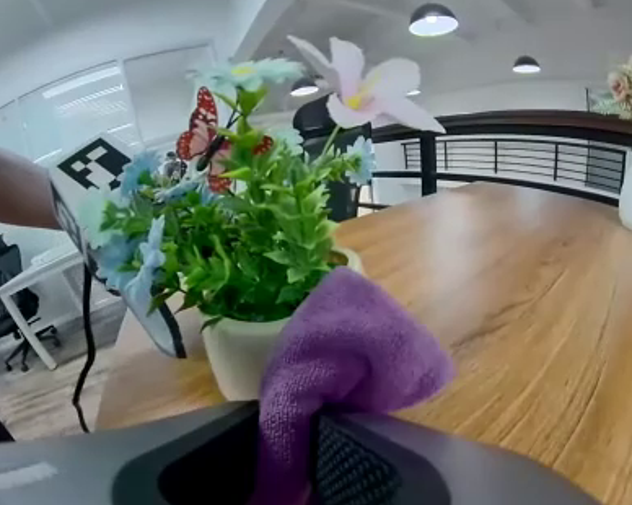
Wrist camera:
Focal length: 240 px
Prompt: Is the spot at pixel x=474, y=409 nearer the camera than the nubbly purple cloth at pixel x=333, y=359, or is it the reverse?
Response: the nubbly purple cloth at pixel x=333, y=359

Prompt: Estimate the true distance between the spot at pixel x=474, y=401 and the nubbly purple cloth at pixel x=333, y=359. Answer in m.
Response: They're about 0.112 meters apart.

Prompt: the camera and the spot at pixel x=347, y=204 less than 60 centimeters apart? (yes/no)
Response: no

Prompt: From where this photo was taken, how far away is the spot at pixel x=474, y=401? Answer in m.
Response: Its depth is about 0.127 meters.

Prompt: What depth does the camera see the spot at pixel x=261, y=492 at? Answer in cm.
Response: Estimated at 7.5 centimeters.

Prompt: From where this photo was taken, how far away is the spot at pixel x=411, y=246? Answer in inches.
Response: The spot at pixel x=411, y=246 sits about 14.0 inches away.

